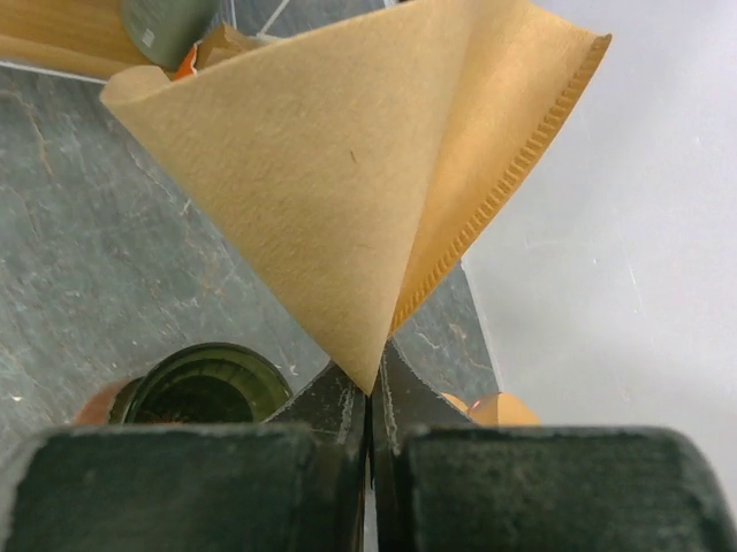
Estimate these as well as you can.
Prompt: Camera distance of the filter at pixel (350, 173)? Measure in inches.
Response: 3.7

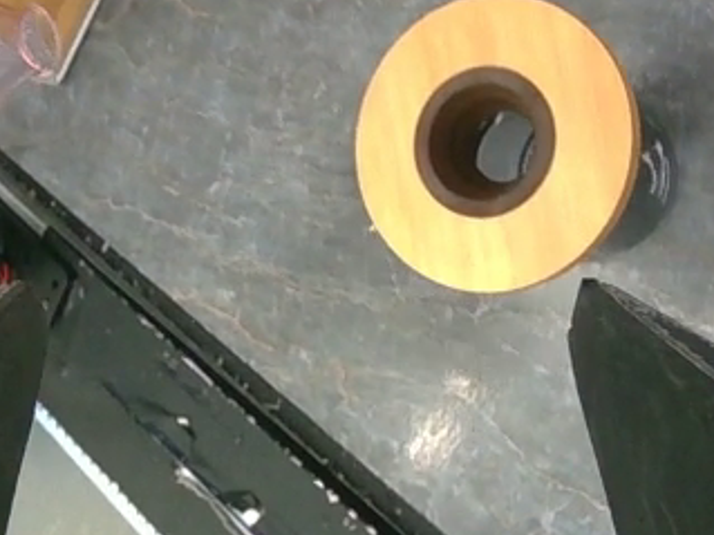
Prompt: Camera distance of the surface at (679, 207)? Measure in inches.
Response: 19.2

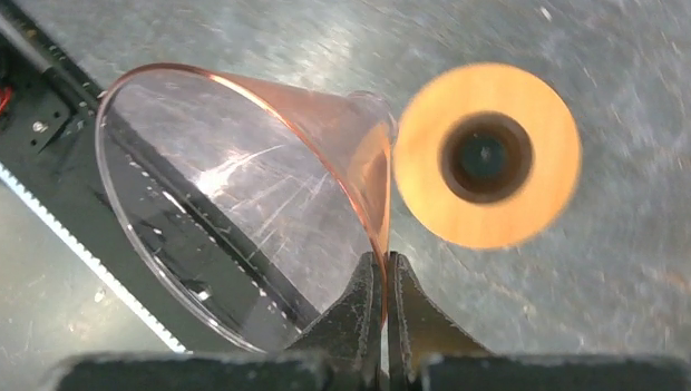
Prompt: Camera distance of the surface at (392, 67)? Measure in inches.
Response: 17.7

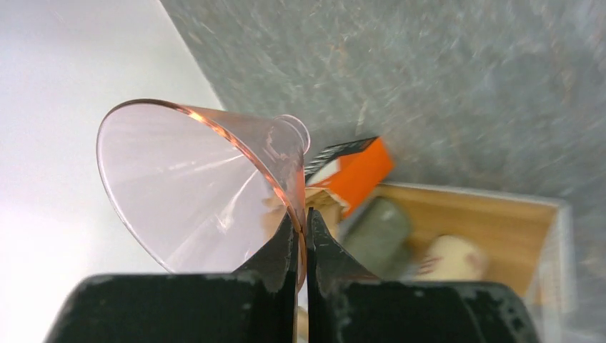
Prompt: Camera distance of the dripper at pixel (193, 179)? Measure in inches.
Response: 7.1

